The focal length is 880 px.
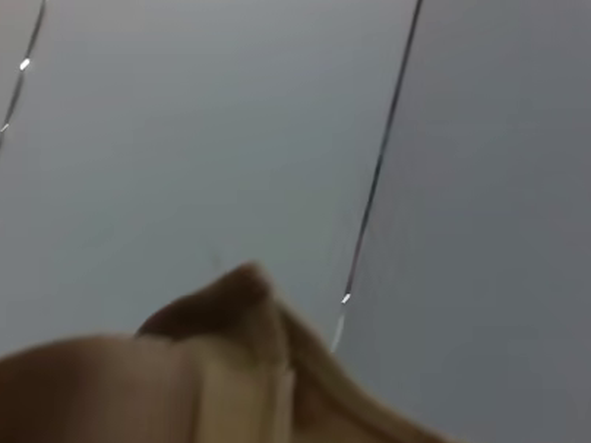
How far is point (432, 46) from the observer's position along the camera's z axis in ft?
3.381

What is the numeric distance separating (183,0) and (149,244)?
0.855ft

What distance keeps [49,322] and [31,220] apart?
10.1 cm

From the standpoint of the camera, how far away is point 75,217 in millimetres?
865

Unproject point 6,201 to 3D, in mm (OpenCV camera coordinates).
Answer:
(-275, -20, 833)

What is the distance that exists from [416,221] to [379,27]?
25.7 cm

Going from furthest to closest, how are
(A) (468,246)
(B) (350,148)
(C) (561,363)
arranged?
(B) (350,148), (A) (468,246), (C) (561,363)

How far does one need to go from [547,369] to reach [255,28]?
485mm

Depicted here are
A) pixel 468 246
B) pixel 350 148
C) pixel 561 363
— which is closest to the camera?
pixel 561 363

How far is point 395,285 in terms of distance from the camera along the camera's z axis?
938 mm

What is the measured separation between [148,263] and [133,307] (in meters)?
0.048

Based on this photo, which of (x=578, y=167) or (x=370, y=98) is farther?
(x=370, y=98)

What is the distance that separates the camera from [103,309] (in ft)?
2.858

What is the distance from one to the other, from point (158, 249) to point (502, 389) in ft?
1.200

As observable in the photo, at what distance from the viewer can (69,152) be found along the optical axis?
867 mm

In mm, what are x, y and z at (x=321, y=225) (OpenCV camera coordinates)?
(29, 5, 1002)

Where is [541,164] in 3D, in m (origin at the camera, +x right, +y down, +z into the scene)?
(0.219, -0.050, 0.815)

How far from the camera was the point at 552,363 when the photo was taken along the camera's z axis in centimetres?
72.4

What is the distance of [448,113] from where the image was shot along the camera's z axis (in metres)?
0.966

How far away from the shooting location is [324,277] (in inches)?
39.31

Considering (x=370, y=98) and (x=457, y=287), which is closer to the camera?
(x=457, y=287)

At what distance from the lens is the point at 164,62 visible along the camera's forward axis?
0.926 metres

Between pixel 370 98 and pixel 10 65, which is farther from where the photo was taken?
pixel 370 98
